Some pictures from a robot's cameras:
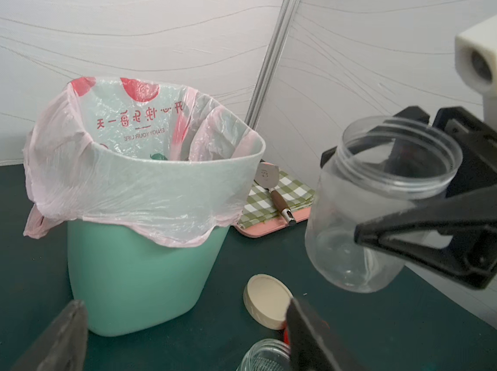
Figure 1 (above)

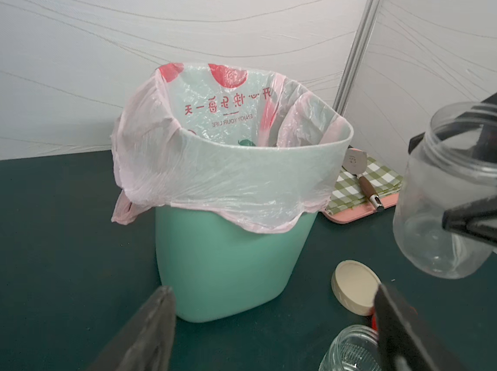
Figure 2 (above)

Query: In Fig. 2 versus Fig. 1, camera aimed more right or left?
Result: Left.
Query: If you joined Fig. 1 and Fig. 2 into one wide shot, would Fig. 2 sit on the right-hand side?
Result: No.
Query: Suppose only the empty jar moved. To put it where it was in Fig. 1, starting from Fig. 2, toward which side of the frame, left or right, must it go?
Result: Left.
